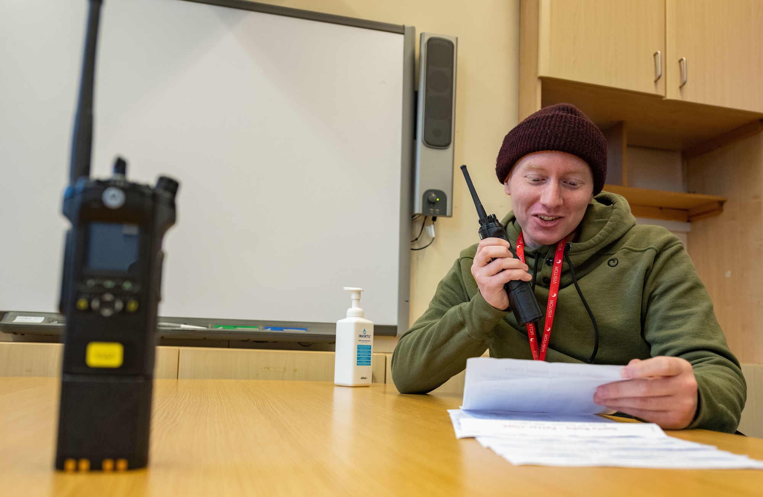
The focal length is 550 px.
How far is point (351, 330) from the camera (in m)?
1.182
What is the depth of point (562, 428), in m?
0.573
